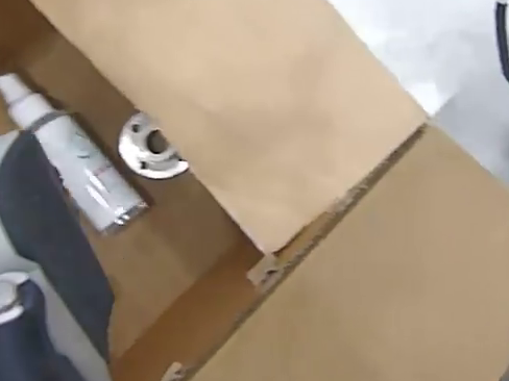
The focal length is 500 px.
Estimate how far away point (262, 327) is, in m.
0.24
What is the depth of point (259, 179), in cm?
27.6
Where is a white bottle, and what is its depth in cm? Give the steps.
Position in the image: (94, 182)
Edge pixels: (1, 75), (127, 223)
Span in pixels = √((127 - 1)² + (223 - 75)²) = 194 px
True span ≈ 14.0 cm
Depth = focal length · true span / span in pixels = 500 · 14.0 / 194 = 36.1 cm
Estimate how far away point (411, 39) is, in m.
0.46
